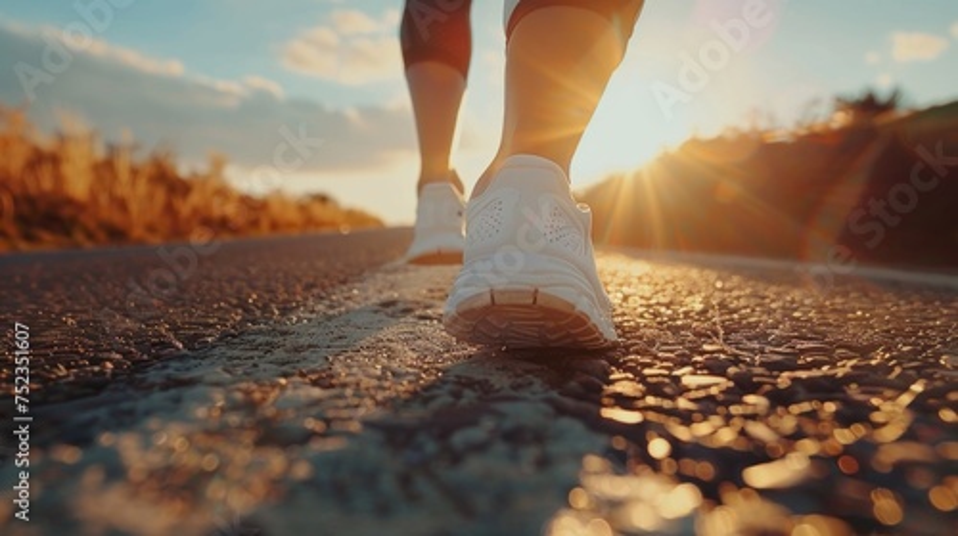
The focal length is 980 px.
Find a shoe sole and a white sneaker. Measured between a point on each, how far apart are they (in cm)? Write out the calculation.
Shoe sole: at (524, 320), depth ~ 53.7 cm
White sneaker: at (529, 265), depth ~ 53.9 cm
Gap in the image plane ~ 3.1 cm
Depth gap = 53.9 - 53.7 = 0.2 cm
Distance = sqrt(gap in the image plane**2 + depth gap**2) = sqrt(3.1**2 + 0.2**2) = 3.1 cm
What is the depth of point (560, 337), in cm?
54.2
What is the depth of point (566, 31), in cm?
61.7
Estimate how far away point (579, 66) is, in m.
0.63
